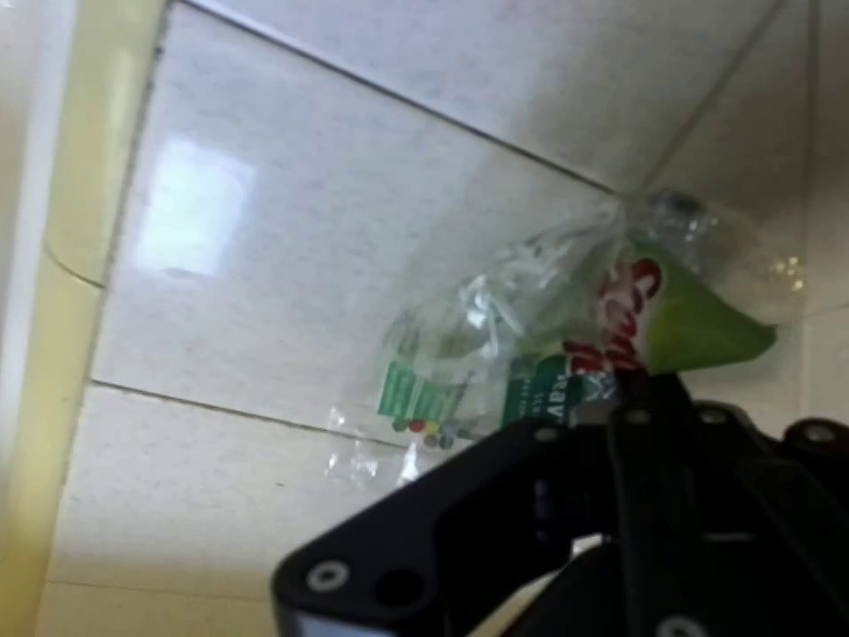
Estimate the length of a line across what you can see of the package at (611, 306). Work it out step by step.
Real size ~ 13.4 cm
Edges: (335, 405), (775, 249)
Size in pixels = sqrt((775 - 335)**2 + (405 - 249)**2) = 467 px
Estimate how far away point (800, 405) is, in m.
0.228
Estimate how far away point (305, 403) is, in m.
0.191
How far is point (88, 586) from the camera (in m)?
0.238
